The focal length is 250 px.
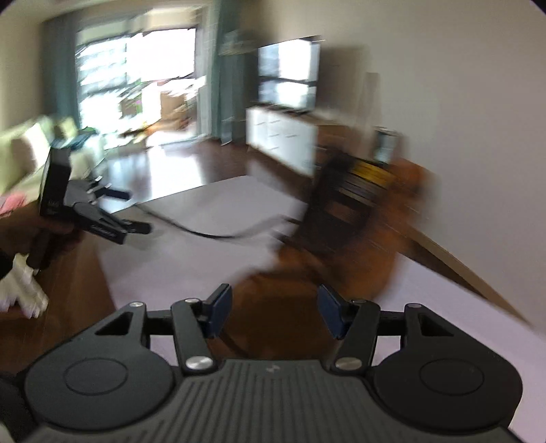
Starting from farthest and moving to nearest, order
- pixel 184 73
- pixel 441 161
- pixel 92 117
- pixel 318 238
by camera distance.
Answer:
pixel 184 73, pixel 92 117, pixel 441 161, pixel 318 238

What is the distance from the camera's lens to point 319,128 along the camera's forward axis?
6.197 ft

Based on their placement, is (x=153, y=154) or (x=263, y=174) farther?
(x=153, y=154)

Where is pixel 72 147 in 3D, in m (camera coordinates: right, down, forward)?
(-2.226, -0.931, 2.031)

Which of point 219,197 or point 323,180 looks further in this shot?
point 219,197

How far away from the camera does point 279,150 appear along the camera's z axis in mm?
2482

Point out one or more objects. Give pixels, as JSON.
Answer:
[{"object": "bright window", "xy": [136, 78]}]

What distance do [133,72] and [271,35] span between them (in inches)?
82.69

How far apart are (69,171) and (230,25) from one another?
12.422ft

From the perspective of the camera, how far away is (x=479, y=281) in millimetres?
1163

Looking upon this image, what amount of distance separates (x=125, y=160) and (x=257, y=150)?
72.93 inches

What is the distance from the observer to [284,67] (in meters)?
2.338

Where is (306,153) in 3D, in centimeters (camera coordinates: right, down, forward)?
(27.5, -66.6, 209.7)

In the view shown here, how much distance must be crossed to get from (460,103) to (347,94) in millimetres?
1020

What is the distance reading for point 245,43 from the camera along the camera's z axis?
2.674m

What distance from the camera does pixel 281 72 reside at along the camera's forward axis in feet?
7.975

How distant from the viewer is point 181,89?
3850 millimetres

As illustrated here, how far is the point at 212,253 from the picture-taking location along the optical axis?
364 mm
